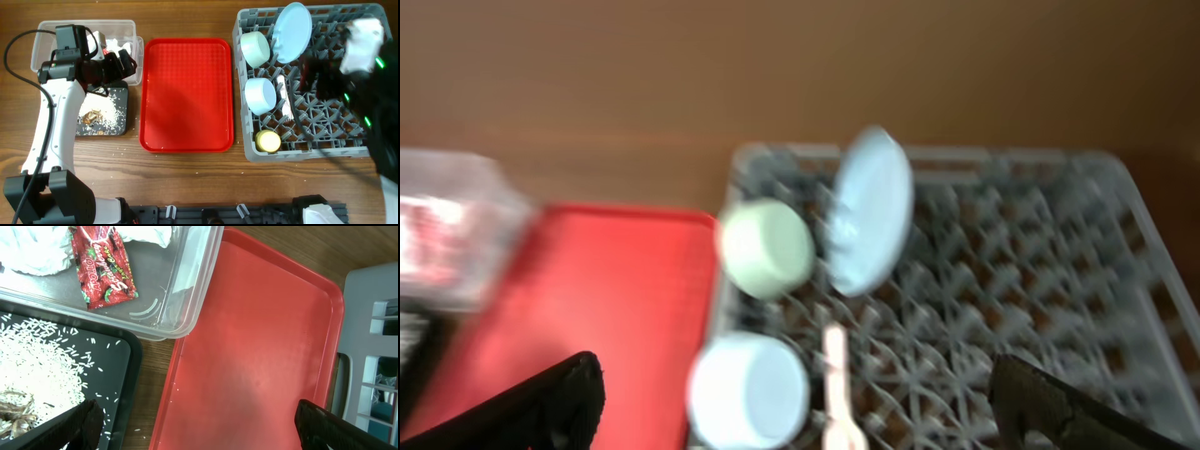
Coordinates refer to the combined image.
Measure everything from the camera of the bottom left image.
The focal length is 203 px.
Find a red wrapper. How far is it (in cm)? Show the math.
Pixel: (102, 266)
Opposite edges: (77, 270), (127, 256)
Size in the image = √((127 − 77)² + (270 − 256)²) = 52 px
True size ≈ 5.3 cm
Distance from the camera = focal length × true size / size in the image = 203 × 5.3 / 52 = 20.7 cm
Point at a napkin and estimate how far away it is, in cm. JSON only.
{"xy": [37, 251], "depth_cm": 18.9}
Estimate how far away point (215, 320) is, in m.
0.286
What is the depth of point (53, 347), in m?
0.212
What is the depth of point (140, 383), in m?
0.251
